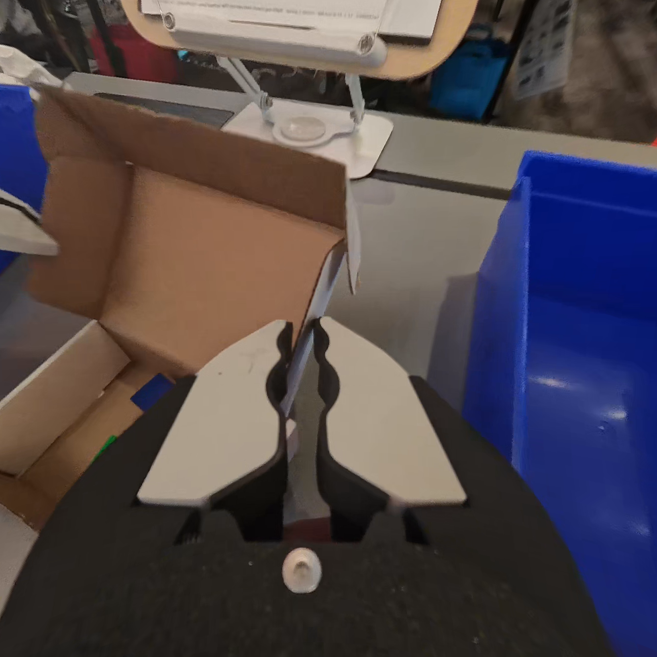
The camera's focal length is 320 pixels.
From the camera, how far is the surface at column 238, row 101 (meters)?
The camera is 0.533 meters from the surface at column 238, row 101.

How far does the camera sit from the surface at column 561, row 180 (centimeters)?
It's roughly 25.5 centimeters from the lens.

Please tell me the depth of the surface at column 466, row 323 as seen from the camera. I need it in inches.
About 11.3 inches from the camera.

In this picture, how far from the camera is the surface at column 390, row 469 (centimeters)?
Around 6.8 centimeters.

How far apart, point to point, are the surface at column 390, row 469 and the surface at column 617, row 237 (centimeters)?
About 30.1 centimeters apart.

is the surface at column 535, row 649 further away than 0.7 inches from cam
Yes.

